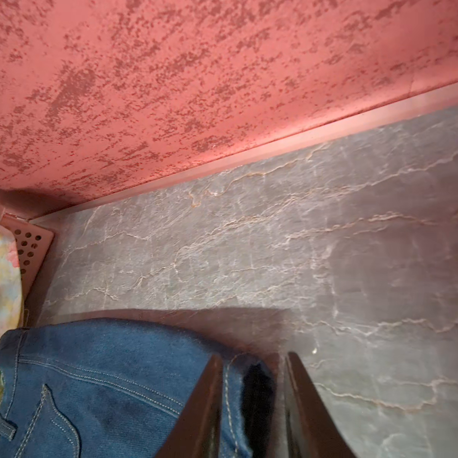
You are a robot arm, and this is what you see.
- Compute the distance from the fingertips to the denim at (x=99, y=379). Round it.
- Close to 24 cm.
